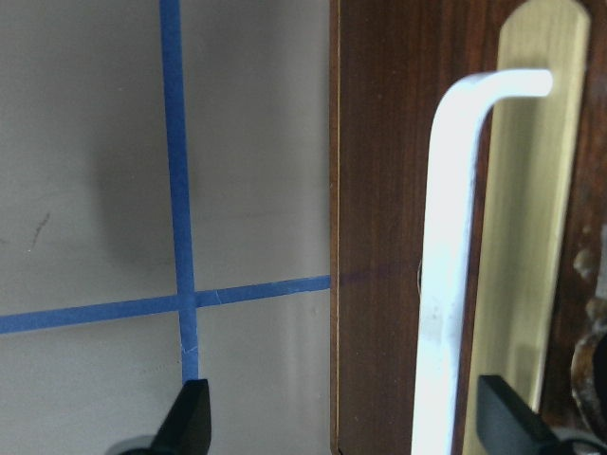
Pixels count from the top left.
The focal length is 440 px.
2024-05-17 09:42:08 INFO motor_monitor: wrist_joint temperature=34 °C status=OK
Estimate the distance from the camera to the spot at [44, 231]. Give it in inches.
9.0 in
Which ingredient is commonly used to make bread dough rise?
Yeast.
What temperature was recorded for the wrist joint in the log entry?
34 °C
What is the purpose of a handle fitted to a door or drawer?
Pulling it open or closed.
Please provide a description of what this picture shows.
A close view from a gripper shows a dark brown wooden panel bearing a curved white bar and a brass-coloured plate, beside a grey surface marked with crossing blue lines.
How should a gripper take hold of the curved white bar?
Close firmly around its straight section.
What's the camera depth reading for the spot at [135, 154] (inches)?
9.3 in
